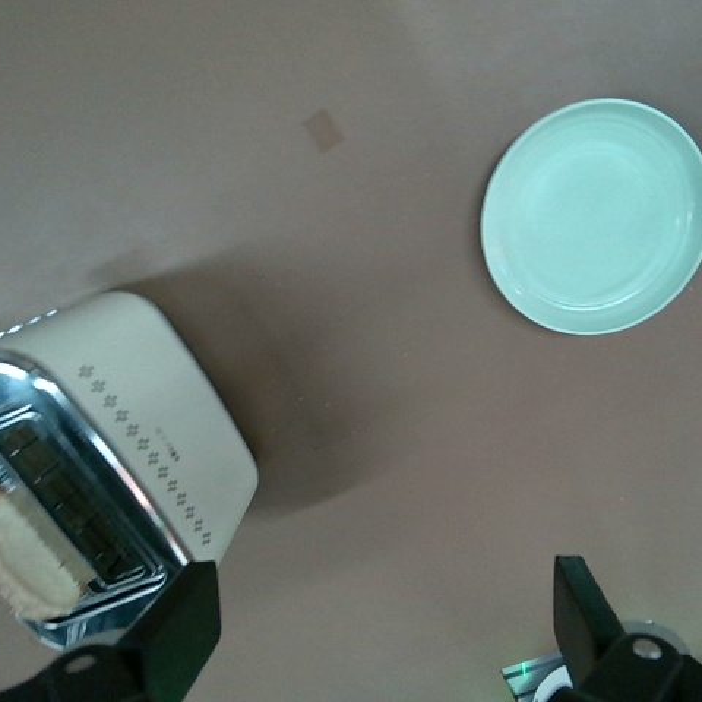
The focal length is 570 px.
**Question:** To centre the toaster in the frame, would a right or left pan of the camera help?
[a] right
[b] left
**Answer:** b

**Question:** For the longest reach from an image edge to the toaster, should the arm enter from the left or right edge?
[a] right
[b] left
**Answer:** a

